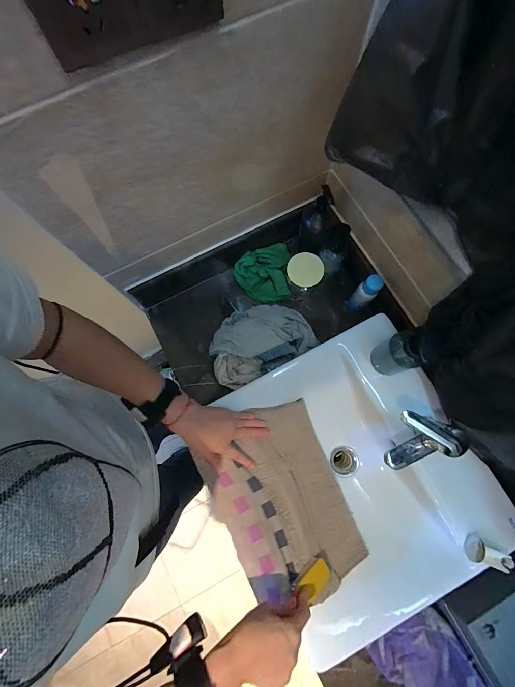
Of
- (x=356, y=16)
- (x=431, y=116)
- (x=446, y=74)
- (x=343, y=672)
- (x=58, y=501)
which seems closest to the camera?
(x=58, y=501)

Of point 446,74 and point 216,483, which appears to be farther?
point 216,483

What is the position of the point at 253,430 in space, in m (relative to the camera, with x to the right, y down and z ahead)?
(-0.008, 0.169, 0.569)

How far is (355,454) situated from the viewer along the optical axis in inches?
24.51

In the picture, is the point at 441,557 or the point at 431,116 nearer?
the point at 431,116

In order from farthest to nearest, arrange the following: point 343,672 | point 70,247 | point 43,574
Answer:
point 343,672, point 70,247, point 43,574

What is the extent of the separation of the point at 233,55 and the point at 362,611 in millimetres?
865

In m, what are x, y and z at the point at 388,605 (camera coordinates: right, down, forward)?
(0.227, 0.453, 0.510)

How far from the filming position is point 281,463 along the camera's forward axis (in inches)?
23.14

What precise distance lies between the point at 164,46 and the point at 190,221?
27.7 cm

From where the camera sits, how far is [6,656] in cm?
16.5

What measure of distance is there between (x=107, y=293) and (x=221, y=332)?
9.88 inches

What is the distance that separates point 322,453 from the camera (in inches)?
25.33

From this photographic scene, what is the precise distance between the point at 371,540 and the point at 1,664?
581 millimetres

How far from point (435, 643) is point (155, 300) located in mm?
927

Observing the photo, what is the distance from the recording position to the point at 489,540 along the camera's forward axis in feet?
1.64

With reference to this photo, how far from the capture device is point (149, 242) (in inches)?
22.46

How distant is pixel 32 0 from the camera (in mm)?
231

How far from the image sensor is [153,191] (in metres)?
0.47

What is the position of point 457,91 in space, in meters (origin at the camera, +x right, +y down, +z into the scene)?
(0.196, -0.248, 0.290)

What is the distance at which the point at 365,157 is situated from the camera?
0.36 m

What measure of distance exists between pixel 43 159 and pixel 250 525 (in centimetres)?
61.3
